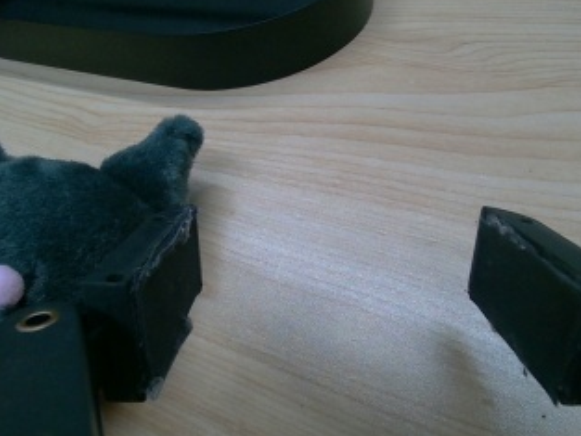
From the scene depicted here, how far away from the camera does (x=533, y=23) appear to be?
192mm

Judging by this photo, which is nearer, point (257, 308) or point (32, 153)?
point (257, 308)

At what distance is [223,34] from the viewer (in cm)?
17.6

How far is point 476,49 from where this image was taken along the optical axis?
186 millimetres

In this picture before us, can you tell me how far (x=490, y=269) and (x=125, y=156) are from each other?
11.2 cm

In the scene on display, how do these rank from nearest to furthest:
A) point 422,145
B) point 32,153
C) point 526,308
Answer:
point 526,308
point 422,145
point 32,153

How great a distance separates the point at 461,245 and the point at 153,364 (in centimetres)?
9.9

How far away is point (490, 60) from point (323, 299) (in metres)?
0.14

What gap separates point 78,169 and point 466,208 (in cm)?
12.3

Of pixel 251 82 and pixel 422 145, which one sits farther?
pixel 251 82

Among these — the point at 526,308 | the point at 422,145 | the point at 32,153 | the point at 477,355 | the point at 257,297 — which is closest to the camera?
the point at 526,308

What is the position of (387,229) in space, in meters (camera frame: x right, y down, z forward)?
(0.033, 0.004, 0.136)

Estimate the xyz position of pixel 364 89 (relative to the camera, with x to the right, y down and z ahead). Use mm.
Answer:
(34, -58, 181)

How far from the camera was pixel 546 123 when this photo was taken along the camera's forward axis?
0.15 m

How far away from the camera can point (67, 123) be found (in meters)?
0.20

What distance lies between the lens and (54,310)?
6.6 cm

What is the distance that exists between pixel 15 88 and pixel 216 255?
0.18 meters

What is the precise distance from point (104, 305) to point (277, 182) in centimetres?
9.8

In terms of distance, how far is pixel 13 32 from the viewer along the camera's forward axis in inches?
9.07

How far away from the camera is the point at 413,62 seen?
18.8 cm

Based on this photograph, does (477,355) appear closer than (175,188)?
Yes

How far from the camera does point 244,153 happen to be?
170 millimetres

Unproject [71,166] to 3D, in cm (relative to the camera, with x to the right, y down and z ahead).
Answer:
(-6.4, -1.5, 11.8)
